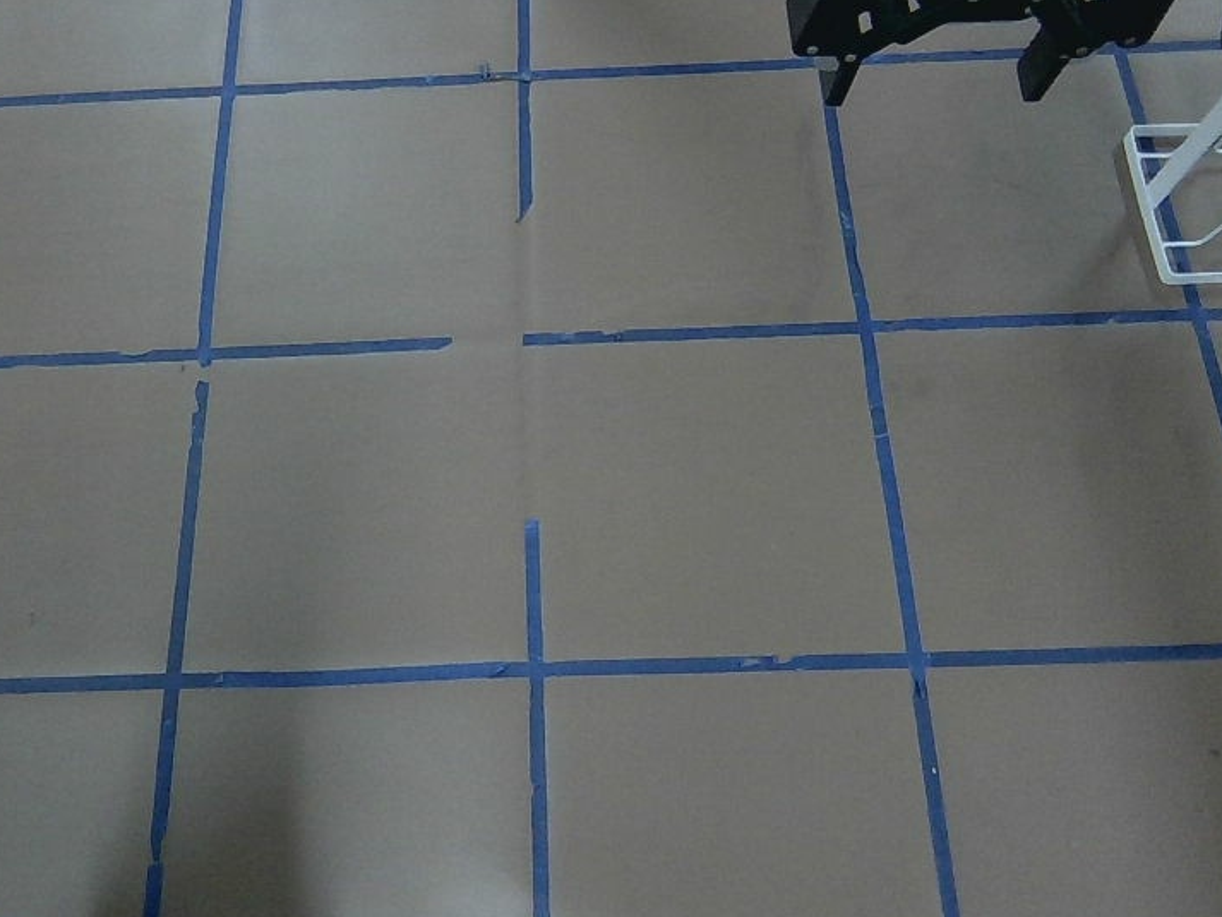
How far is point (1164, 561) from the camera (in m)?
0.796
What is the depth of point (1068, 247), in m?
0.895
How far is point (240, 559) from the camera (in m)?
0.828
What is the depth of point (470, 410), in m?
0.863
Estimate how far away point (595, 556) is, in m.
0.814
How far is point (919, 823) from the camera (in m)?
0.736
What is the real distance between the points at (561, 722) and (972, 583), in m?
0.288
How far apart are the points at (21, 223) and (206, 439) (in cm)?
25.1
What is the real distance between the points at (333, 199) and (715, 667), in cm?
45.6
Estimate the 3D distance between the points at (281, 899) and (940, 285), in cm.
61.7
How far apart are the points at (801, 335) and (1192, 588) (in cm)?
30.1
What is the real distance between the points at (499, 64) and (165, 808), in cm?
61.4
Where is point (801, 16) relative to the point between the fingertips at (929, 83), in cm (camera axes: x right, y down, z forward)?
-7.2, -1.8, -4.8
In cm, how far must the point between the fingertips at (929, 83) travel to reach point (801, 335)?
32.9
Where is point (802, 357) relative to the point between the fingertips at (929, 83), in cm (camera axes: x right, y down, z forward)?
1.7, 12.8, 30.4
